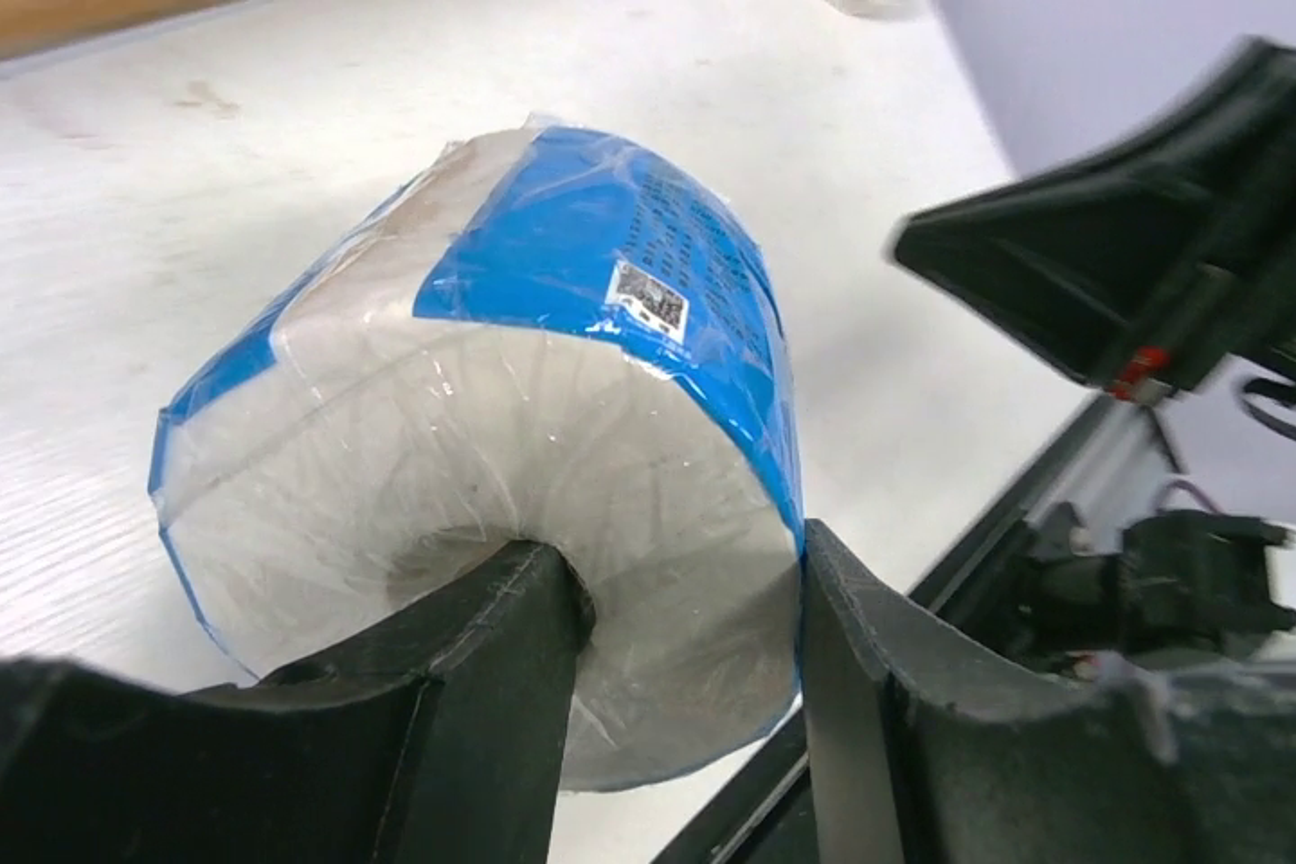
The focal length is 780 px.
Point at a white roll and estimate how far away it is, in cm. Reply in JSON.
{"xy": [504, 378], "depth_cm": 11.0}
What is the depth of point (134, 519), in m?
0.247
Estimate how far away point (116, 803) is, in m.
0.038
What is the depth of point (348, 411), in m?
0.113
